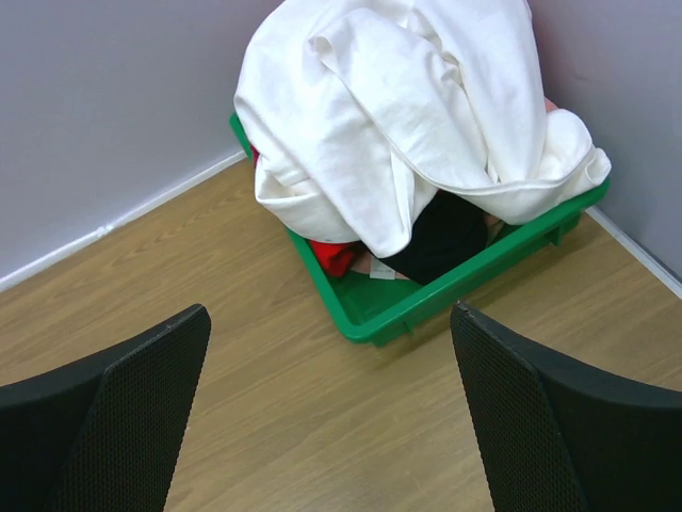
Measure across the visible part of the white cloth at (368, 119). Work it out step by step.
Physical size ≈ 23.7 cm
Edges: (256, 147), (540, 78)
Apparent size = √((540 - 256)² + (147 - 78)²) = 292 px
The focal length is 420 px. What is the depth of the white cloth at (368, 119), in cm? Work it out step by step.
Depth = focal length × physical size / apparent size = 420 × 23.7 / 292 = 34.1 cm
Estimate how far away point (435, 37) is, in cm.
34.1
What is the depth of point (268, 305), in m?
0.44
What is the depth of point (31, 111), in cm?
47.1
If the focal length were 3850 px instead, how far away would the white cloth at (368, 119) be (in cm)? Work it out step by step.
Depth = focal length × physical size / apparent size = 3850 × 23.7 / 292 = 312.5 cm
